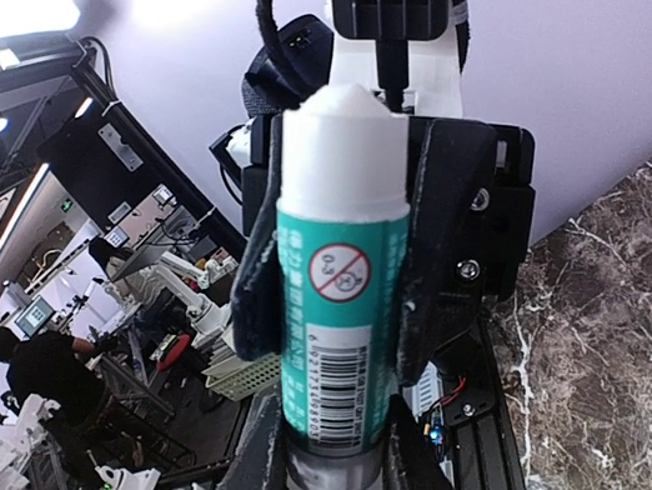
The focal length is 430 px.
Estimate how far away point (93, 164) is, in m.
0.76
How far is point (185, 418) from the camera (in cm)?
280.3
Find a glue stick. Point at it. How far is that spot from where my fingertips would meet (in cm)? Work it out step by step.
Where the fingertips would meet: at (334, 413), depth ≈ 9.4 cm
Glue stick: at (335, 271), depth ≈ 6.5 cm
Ahead = object depth - fingertip depth = 6.5 - 9.4 = -2.9 cm
Right of the fingertips ≈ 0.0 cm
Down from the fingertips ≈ -4.0 cm
Total distance = √(ahead² + right² + down²) = √((-2.9)² + 0.0² + (-4.0)²) = 4.9 cm
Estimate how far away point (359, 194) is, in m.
0.06
